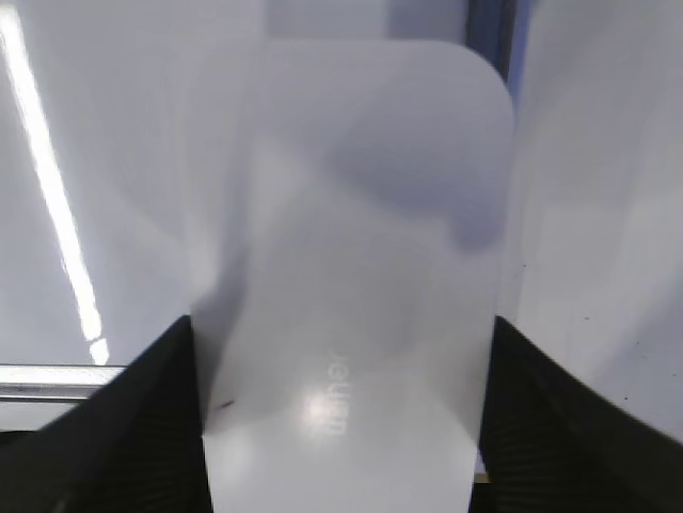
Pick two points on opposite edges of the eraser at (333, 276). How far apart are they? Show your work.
True size ≈ 5.9 cm
Edge pixels: (191, 276), (496, 276)
Size in pixels = 496 - 191 = 305 px
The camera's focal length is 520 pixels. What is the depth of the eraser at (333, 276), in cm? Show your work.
Distance from the camera = focal length × true size / size in pixels = 520 × 5.9 / 305 = 10.1 cm
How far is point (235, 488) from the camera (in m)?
0.118
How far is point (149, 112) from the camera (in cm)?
18.1
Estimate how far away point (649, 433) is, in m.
0.074
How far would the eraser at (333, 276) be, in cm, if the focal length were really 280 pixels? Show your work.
Distance from the camera = focal length × true size / size in pixels = 280 × 5.9 / 305 = 5.4 cm
